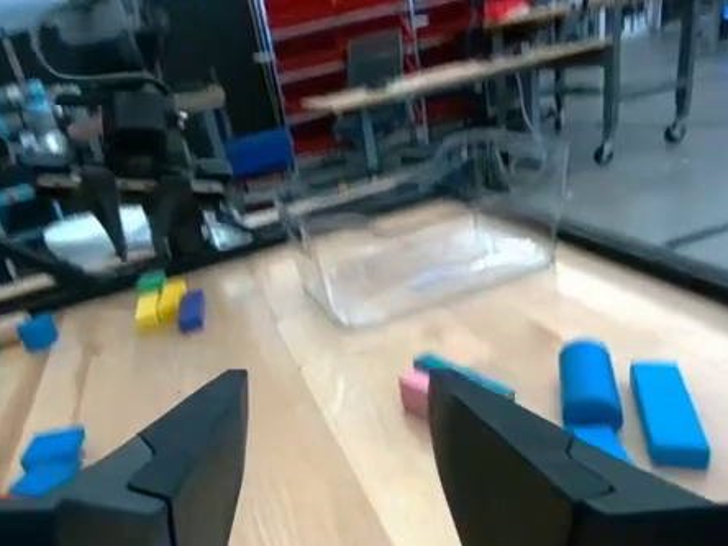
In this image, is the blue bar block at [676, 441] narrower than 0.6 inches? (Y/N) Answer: N
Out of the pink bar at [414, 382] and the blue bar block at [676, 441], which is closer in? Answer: blue bar block
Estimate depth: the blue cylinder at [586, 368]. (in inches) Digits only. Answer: 12.4
